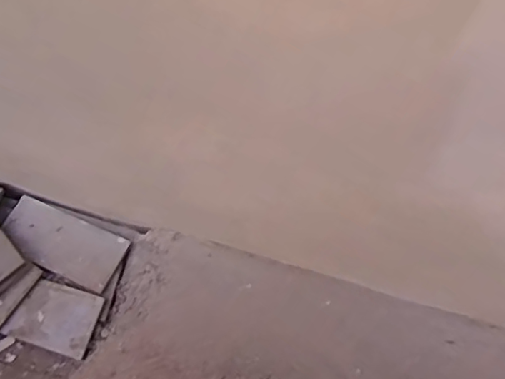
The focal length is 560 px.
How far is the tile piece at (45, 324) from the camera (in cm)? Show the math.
Edge pixels: (2, 326), (83, 355)
Physical size ≈ 12.1 cm
Size in the image = √((83 - 2)² + (355 - 326)²) = 86 px
Depth = focal length · physical size / size in the image = 560 · 12.1 / 86 = 78.8 cm
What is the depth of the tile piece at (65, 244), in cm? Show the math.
Edge pixels: (8, 215), (115, 269)
Physical size ≈ 17.9 cm
Size in the image = √((115 - 8)² + (269 - 215)²) = 120 px
Depth = focal length · physical size / size in the image = 560 · 17.9 / 120 = 83.5 cm
